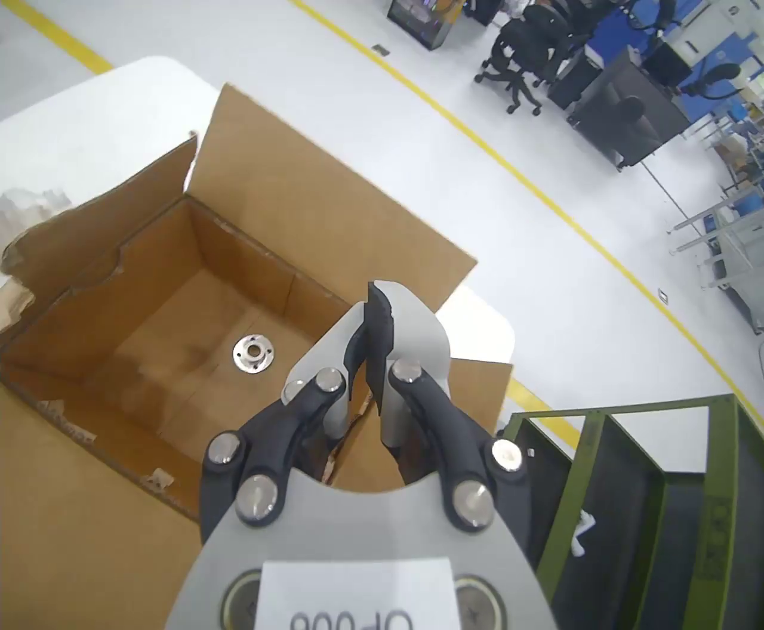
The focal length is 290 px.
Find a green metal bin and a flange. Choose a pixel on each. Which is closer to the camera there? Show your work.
Green metal bin: at (626, 478), depth ~ 79.7 cm
Flange: at (253, 354), depth ~ 41.9 cm
Compare the depths: 41.9 < 79.7
Closer: flange
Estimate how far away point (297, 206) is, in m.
0.30
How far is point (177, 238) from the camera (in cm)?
33.8
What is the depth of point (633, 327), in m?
1.86
